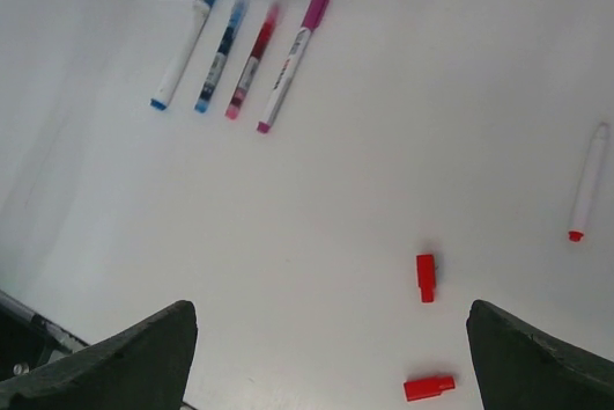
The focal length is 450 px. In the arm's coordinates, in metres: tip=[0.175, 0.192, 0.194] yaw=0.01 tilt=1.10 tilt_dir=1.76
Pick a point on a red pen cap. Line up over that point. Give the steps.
Red pen cap: at (423, 388)
Going straight down, the gripper lands at: (418, 322)
Gap right in the image ≈ 0.004 m
Gap up in the image ≈ -0.045 m
Image right, in the arm's axes = (cos(yaw), sin(yaw)) = (cos(0.01), sin(0.01)) = (1.000, 0.010)
Image up, in the arm's axes = (-sin(yaw), cos(yaw)) = (-0.010, 1.000)
Move = gap right × image right + gap up × image up = 0.004 × (1.000, 0.010) + (-0.045) × (-0.010, 1.000) = (0.004, -0.045) m
Goal = tip + move = (0.175, 0.192) + (0.004, -0.045) = (0.179, 0.147) m
Length of the move = √(0.004² + (-0.045)²) = 0.045 m
Already lined up (within 0.02 m)? 0.045 ≥ 0.02, so no
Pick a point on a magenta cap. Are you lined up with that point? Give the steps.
Magenta cap: at (318, 2)
Going straight down, the gripper lands at: (418, 322)
Gap right in the image ≈ -0.077 m
Gap up in the image ≈ 0.279 m
Image right, in the arm's axes = (cos(yaw), sin(yaw)) = (cos(0.01), sin(0.01)) = (1.000, 0.010)
Image up, in the arm's axes = (-sin(yaw), cos(yaw)) = (-0.010, 1.000)
Move = gap right × image right + gap up × image up = -0.077 × (1.000, 0.010) + 0.279 × (-0.010, 1.000) = (-0.080, 0.278) m
Goal = tip + move = (0.175, 0.192) + (-0.080, 0.278) = (0.095, 0.470) m
Length of the move = √((-0.080)² + 0.278²) = 0.289 m
Lined up (within 0.02 m)? 0.289 ≥ 0.02, so no
